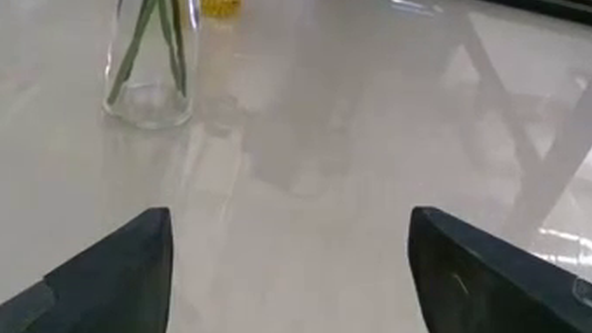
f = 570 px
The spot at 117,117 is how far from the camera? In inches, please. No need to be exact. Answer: 13in.
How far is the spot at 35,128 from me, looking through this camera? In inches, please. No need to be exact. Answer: 12in.
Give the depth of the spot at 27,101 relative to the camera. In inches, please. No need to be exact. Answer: 13in.
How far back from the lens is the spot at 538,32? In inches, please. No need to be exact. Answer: 25in.
